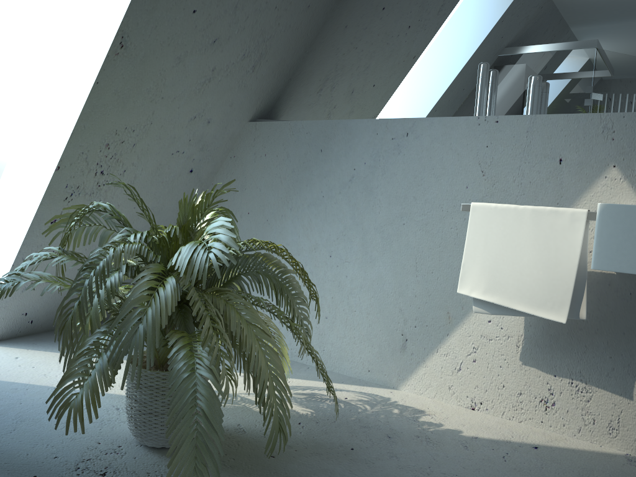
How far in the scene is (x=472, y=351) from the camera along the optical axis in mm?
2314

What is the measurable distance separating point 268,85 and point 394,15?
2.36ft

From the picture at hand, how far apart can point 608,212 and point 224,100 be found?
1819 millimetres

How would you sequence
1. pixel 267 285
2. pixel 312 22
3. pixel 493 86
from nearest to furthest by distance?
pixel 267 285
pixel 493 86
pixel 312 22

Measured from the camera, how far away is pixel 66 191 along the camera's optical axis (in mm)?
2475

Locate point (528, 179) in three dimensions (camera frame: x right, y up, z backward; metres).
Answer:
(0.83, 0.23, -2.17)

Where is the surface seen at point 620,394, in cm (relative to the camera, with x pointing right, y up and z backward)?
(110, -57, -201)

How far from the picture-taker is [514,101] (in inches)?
90.5

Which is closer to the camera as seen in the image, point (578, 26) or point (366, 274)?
point (578, 26)

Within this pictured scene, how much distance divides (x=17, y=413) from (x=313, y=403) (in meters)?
1.11

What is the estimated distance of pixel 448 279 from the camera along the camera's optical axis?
236 centimetres

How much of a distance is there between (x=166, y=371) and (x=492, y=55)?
1.81 metres

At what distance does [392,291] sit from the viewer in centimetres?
251

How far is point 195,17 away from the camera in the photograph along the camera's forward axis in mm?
2274

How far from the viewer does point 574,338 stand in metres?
2.09

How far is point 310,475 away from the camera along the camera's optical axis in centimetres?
170

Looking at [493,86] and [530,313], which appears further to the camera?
[493,86]

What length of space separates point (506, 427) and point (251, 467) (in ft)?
3.43

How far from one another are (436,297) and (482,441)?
62 cm

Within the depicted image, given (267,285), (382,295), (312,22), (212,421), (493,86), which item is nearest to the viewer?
(212,421)

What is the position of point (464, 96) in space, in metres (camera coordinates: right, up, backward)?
(0.64, 0.62, -2.42)

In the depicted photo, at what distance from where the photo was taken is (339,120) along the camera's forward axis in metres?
2.64
